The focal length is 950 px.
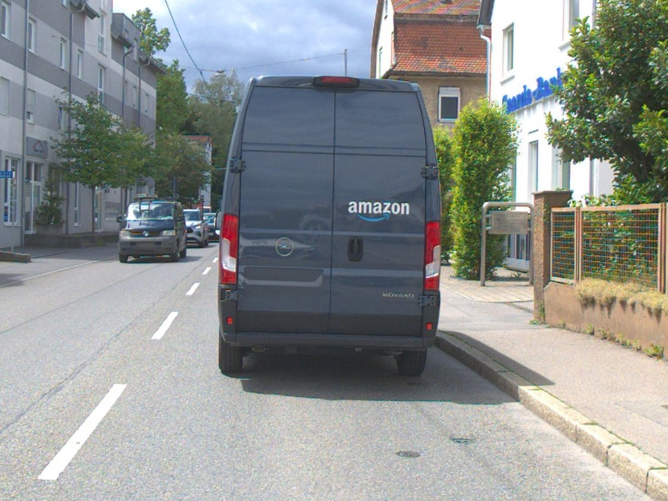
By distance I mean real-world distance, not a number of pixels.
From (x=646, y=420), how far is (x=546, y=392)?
1.14 metres

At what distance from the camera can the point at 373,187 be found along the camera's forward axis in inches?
328

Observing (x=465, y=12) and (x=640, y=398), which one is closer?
(x=640, y=398)

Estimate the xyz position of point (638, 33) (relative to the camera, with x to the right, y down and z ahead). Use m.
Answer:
(3.50, -2.38, 11.01)

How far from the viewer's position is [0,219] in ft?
120

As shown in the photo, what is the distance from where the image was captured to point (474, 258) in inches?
846

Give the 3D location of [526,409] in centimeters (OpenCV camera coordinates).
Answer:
(155, 123, 783)

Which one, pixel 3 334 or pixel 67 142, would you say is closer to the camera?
pixel 3 334

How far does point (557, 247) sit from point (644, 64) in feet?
9.98

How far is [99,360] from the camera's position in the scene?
9924 millimetres

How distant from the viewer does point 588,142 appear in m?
12.3

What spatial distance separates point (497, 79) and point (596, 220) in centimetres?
1552

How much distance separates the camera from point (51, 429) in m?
6.68

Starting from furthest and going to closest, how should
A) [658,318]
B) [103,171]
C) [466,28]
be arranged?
[466,28] > [103,171] > [658,318]

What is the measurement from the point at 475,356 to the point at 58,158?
36640mm

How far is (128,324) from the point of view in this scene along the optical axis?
13.1 m

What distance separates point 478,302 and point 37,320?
7.60 metres

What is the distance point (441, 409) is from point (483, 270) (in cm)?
1210

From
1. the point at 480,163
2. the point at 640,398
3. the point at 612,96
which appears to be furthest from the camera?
the point at 480,163

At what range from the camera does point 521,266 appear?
2390 centimetres

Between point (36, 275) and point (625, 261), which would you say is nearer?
point (625, 261)

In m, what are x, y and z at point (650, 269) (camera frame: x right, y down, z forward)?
(3.40, 0.19, 10.39)

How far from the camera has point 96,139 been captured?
41.8 m
